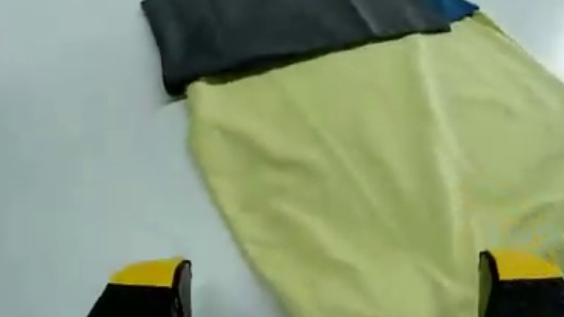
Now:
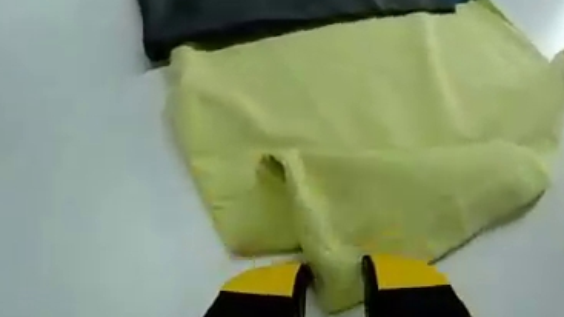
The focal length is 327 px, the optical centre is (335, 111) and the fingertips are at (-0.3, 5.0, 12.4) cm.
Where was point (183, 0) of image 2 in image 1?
[196, 39]
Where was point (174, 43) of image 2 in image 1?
[190, 80]
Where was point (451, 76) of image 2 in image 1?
[447, 94]
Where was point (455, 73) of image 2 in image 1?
[452, 90]
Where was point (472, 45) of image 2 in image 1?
[468, 62]
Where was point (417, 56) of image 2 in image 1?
[414, 76]
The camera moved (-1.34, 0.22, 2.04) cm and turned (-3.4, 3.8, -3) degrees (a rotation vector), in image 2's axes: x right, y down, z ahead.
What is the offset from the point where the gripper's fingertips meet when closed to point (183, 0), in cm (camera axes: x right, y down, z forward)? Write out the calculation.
Same point in image 1: (196, 39)
Lens distortion: too large to triangulate
Depth by eye ≈ 19.8 cm
Right of the camera ≈ -10.5 cm
Down from the camera ≈ -7.6 cm
Offset = (right, down, depth) − fingertips = (-10.5, -7.6, 19.8) − (-0.3, 5.0, 12.4) = (-10.2, -12.6, 7.4) cm
Would closing now pinch that exact spot? no
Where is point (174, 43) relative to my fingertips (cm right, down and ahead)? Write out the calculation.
Same point in image 1: (190, 80)
Lens distortion: too large to triangulate
Depth by eye ≈ 17.2 cm
Right of the camera ≈ -9.5 cm
Down from the camera ≈ -4.0 cm
Offset = (right, down, depth) − fingertips = (-9.5, -4.0, 17.2) − (-0.3, 5.0, 12.4) = (-9.2, -9.0, 4.8) cm
Would closing now pinch that exact spot? no
